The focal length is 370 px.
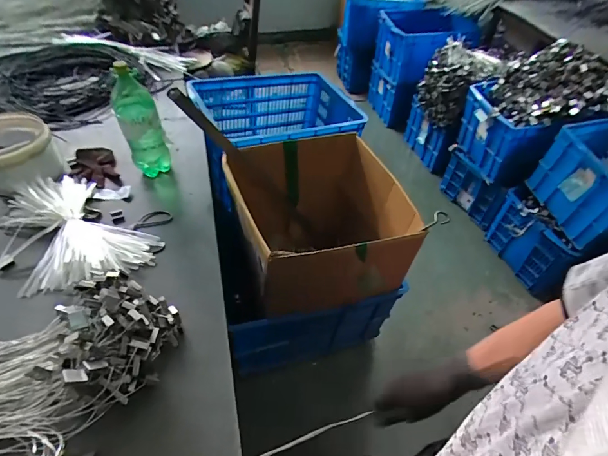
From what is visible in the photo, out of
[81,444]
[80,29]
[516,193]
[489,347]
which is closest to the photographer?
[489,347]

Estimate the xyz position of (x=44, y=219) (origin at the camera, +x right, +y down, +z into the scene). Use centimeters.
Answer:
(-69.8, -2.1, 102.6)

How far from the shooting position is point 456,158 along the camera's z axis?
7.453 feet

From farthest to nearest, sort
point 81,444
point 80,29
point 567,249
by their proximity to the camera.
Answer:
1. point 80,29
2. point 567,249
3. point 81,444

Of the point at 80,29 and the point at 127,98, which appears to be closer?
the point at 127,98

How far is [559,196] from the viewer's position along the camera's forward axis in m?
1.661

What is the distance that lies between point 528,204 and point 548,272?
34.1 centimetres

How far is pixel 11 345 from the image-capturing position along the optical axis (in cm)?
79.0

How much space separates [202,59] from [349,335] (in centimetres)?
183.3

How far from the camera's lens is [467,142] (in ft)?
7.322

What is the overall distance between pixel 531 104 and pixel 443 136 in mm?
747

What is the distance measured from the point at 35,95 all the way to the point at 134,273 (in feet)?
3.768

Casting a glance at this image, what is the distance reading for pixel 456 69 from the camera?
7.368 ft

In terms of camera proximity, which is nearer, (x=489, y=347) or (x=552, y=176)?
(x=489, y=347)

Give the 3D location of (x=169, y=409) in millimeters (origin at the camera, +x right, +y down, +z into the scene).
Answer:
(-258, 350, 724)

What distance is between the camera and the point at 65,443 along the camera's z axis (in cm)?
64.3

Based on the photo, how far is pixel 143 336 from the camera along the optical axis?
2.345 ft

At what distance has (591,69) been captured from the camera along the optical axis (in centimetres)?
177.0

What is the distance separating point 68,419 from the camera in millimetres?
678

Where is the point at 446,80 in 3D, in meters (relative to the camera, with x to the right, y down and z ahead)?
(0.871, -0.900, 2.247)

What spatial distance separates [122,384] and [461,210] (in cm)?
212.2

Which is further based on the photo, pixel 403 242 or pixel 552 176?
pixel 552 176

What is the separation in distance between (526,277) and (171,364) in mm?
1889
